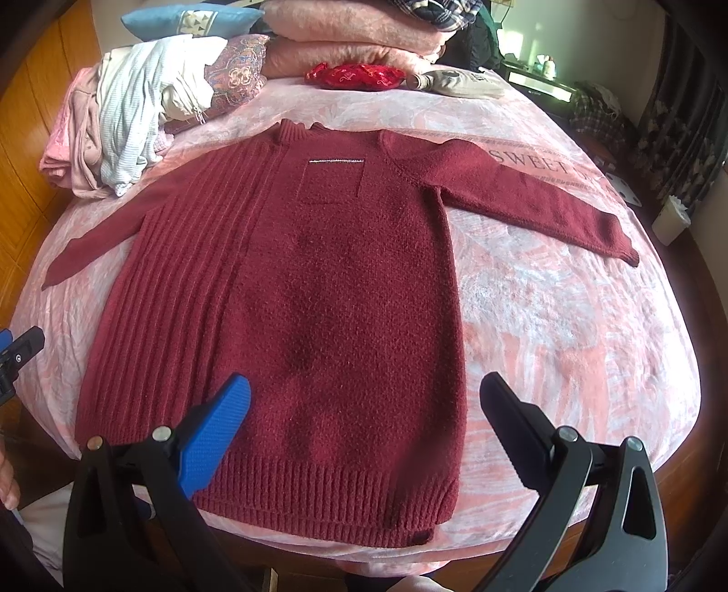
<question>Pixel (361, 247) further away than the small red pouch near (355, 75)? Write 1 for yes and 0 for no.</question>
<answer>0</answer>
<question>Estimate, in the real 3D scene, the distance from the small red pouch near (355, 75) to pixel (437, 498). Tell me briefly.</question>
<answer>Approximately 89.2 centimeters.</answer>
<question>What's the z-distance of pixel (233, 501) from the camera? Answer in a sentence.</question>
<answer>The depth is 17.4 centimeters.</answer>
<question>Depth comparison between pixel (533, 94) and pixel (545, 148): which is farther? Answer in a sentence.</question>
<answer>I think pixel (533, 94).</answer>
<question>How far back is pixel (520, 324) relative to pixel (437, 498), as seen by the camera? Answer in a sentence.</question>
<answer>That's about 8.9 centimeters.</answer>
